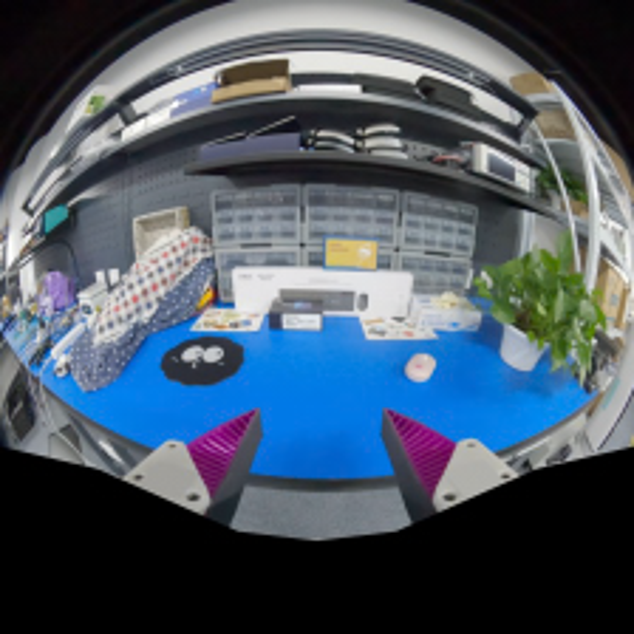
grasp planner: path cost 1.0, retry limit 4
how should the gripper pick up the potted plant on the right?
Grip it gently by the pot, not the leaves, and keep it upright.
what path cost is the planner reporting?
Path cost 1.0
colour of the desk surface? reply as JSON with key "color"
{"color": "blue"}
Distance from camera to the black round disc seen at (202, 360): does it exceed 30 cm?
yes
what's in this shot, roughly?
A two-fingered gripper faces a workbench holding a mouse, a round black mat, boxes and a plant, with drawer units and shelves behind.
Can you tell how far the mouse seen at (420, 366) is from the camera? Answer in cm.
47.2
